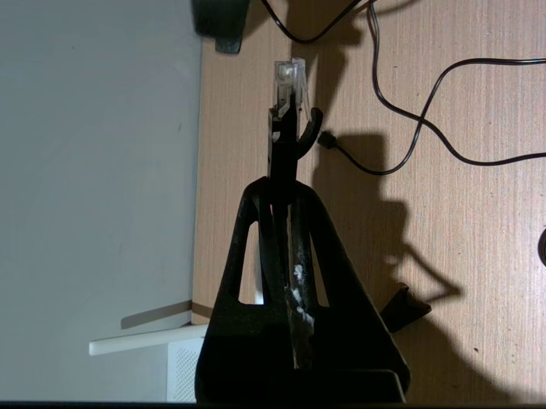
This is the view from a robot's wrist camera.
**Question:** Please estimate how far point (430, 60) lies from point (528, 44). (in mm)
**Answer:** 80

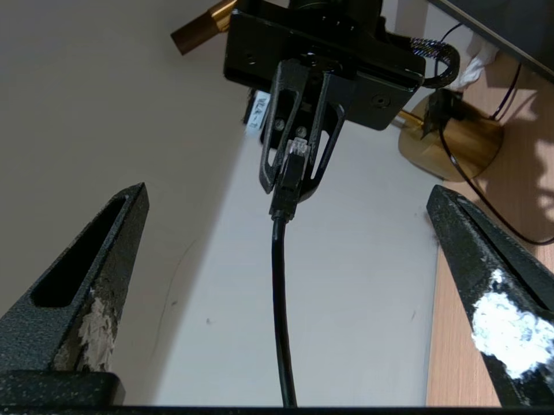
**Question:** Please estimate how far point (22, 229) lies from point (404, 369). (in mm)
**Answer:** 548

